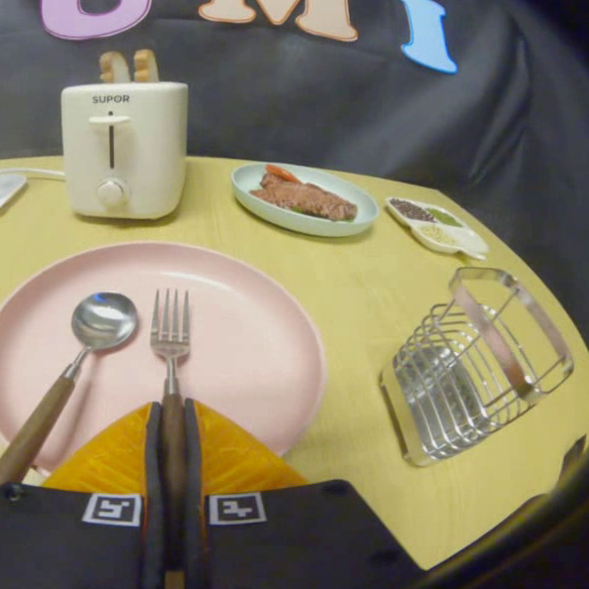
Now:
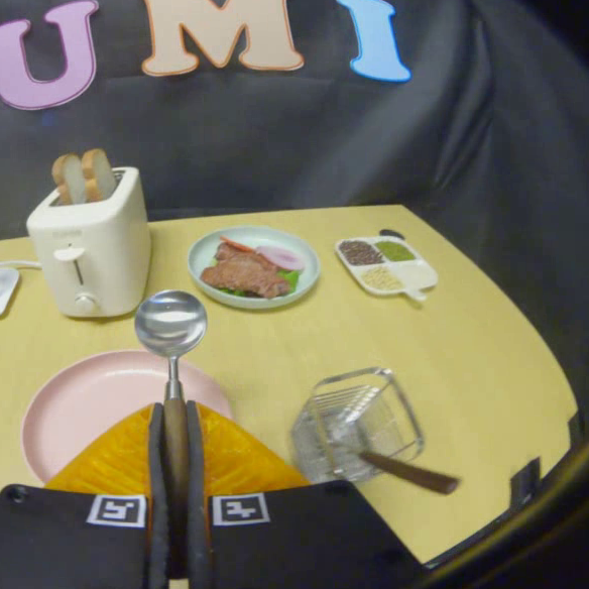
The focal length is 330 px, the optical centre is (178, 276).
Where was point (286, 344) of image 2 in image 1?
[351, 274]
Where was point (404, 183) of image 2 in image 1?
[444, 167]
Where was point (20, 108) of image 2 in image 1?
[62, 37]
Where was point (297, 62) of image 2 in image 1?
[351, 35]
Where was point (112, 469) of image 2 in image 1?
on the gripper
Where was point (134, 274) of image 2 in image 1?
[174, 174]
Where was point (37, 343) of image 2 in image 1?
[33, 244]
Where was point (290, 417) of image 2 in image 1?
[373, 352]
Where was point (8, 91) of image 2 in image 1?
[54, 20]
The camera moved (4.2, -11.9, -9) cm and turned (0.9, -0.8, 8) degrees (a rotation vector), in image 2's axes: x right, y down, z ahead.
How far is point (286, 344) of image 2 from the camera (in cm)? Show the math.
In image 1: (351, 274)
Lens distortion: too large to triangulate
Depth ≈ 38.7 cm
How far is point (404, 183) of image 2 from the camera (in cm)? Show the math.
In image 1: (444, 167)
Lens distortion: too large to triangulate
Depth ≈ 68.2 cm
